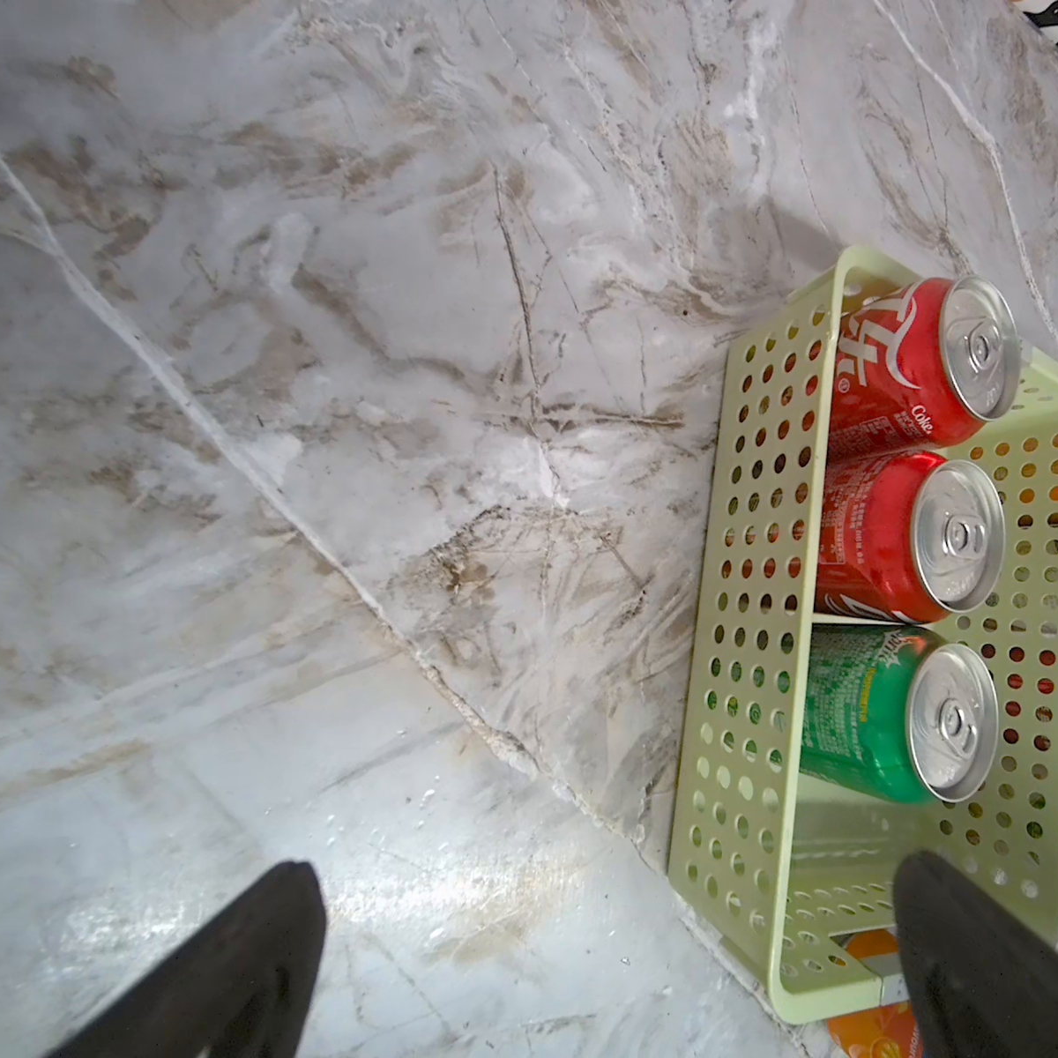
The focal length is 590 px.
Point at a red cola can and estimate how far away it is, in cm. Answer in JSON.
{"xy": [930, 346], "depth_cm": 22.8}
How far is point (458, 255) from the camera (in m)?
0.255
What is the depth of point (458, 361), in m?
0.254
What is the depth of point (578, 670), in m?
0.278
